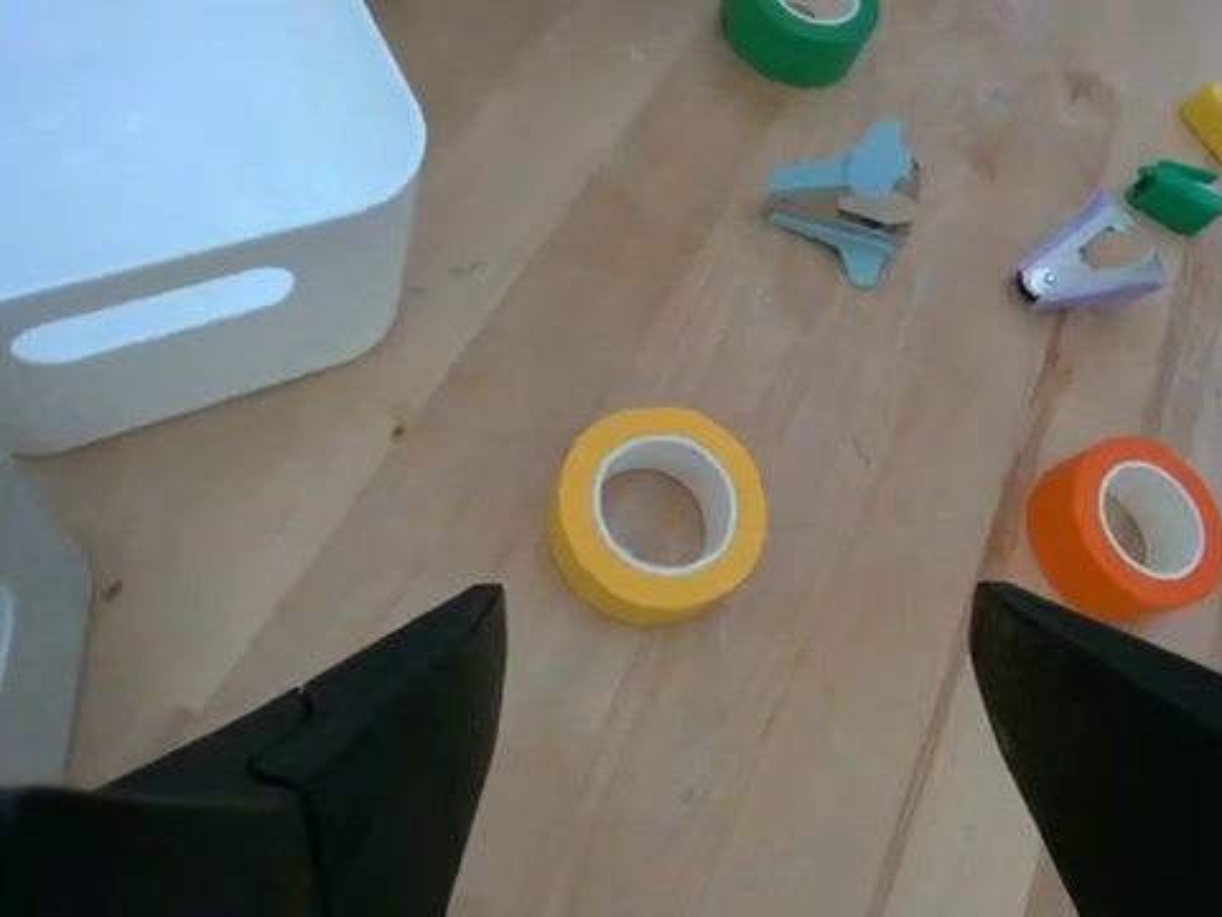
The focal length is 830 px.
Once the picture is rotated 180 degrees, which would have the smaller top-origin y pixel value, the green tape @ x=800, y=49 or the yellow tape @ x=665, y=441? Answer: the yellow tape
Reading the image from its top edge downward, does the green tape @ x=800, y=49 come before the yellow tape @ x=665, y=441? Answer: yes
